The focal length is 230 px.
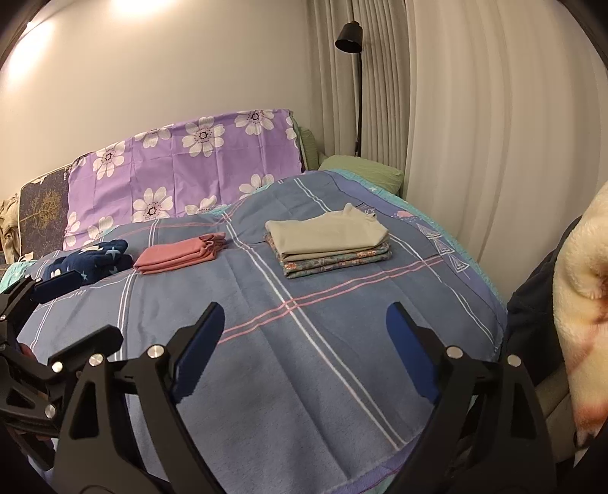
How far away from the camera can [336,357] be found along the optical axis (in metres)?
0.263

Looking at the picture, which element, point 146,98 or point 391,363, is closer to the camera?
point 391,363

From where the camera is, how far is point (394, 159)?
1038mm

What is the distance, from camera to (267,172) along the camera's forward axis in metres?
1.250

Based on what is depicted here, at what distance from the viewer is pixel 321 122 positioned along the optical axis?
1.486 metres

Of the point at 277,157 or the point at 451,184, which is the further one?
the point at 277,157

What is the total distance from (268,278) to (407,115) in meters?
0.985

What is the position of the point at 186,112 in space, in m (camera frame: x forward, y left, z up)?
(1.121, 0.706, 0.774)

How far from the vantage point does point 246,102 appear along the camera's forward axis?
1.286 metres

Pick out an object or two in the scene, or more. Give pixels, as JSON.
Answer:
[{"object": "wall", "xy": [133, 68]}]

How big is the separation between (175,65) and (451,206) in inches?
66.46

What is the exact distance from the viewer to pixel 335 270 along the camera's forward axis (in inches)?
16.46

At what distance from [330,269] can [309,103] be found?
1517mm

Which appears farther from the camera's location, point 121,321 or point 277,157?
point 277,157

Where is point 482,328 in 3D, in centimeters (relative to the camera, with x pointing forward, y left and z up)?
(33.0, -34.4, -16.7)

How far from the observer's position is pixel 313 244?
0.428 metres

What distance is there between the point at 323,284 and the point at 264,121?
47.93 inches

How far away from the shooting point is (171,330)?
0.295 m
